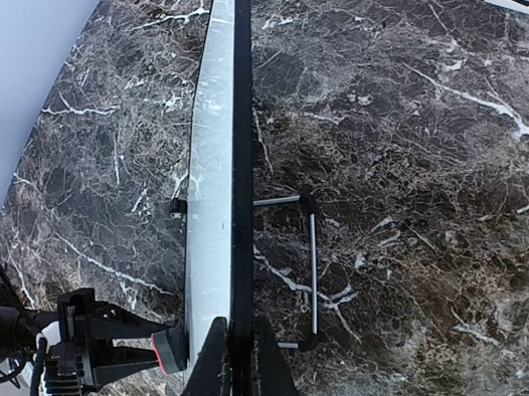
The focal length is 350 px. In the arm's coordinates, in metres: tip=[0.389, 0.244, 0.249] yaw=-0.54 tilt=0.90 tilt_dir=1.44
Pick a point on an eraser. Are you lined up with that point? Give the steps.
Eraser: at (169, 352)
Going straight down, the gripper lands at: (357, 291)
Error right in the image ≈ -0.139 m
Error up in the image ≈ -0.050 m
Image right, in the arm's axes = (cos(yaw), sin(yaw)) = (cos(-0.54), sin(-0.54)) = (0.858, -0.514)
Image up, in the arm's axes = (-sin(yaw), cos(yaw)) = (0.514, 0.858)
Move = error right × image right + error up × image up = -0.139 × (0.858, -0.514) + (-0.050) × (0.514, 0.858) = (-0.145, 0.029) m
New position = tip + move = (0.389, 0.244) + (-0.145, 0.029) = (0.244, 0.273) m
Length of the move = √((-0.145)² + 0.029²) = 0.148 m
Lined up (within 0.02 m)? 0.148 ≥ 0.02, so no
